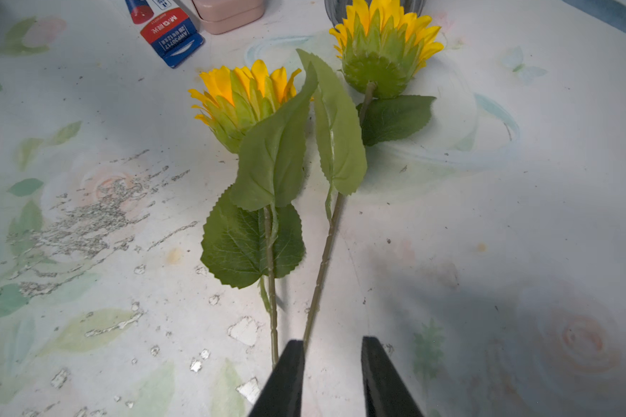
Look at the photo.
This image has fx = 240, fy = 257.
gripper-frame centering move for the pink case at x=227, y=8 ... 10 centimetres to the left / 15 centimetres up
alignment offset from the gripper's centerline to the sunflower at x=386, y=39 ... 4 centimetres to the right / 12 centimetres up
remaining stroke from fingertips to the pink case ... 23 centimetres
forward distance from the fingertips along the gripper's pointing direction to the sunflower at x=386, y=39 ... 15 centimetres
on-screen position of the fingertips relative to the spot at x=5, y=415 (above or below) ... above
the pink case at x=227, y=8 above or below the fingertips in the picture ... above
